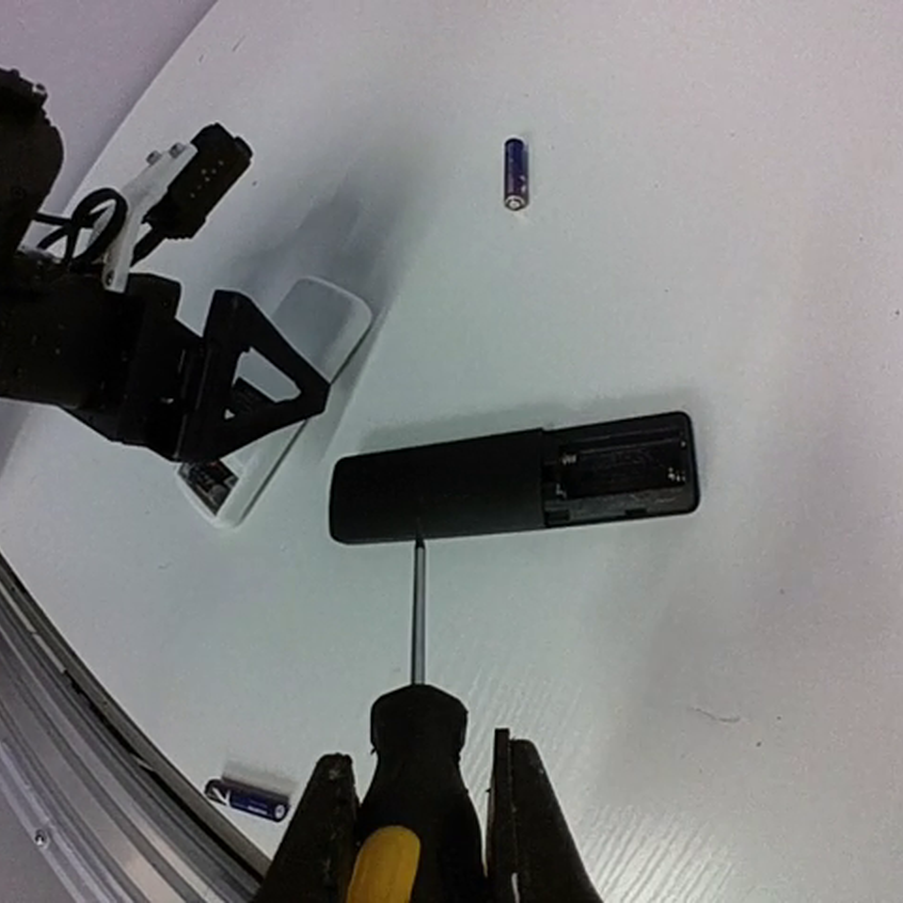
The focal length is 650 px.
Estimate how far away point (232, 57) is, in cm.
53.8
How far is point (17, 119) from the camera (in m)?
0.150
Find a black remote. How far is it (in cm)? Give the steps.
Position in the image: (516, 484)
Edges: (506, 433), (517, 530)
Size in pixels = √((517 − 506)² + (530 − 433)²) = 98 px
True size ≈ 3.8 cm
Distance = focal length × true size / size in pixels = 650 × 3.8 / 98 = 25.2 cm
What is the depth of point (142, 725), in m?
0.305
